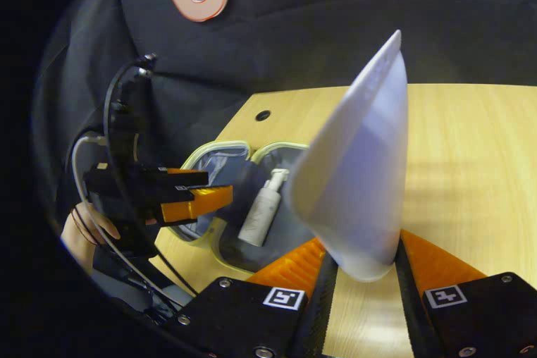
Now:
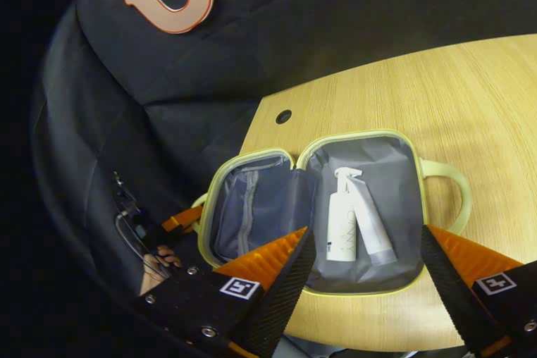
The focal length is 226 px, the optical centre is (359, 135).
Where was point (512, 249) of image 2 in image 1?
hidden
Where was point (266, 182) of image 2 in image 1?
[228, 168]
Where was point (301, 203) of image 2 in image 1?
[244, 190]
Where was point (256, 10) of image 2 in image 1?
[260, 18]
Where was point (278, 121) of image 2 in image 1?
[257, 118]
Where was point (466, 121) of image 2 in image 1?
[409, 156]
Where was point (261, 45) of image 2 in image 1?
[259, 49]
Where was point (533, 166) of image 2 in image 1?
[458, 213]
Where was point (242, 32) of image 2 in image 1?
[246, 34]
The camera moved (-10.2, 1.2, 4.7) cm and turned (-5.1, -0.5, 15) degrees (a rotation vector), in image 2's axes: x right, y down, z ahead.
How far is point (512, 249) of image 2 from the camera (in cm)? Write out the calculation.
Match in image 1: hidden, so can't triangulate
Depth by eye ≈ 24.9 cm
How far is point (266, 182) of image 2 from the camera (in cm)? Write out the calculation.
Match in image 1: (228, 168)
Lens distortion: too large to triangulate
Depth by eye ≈ 44.0 cm
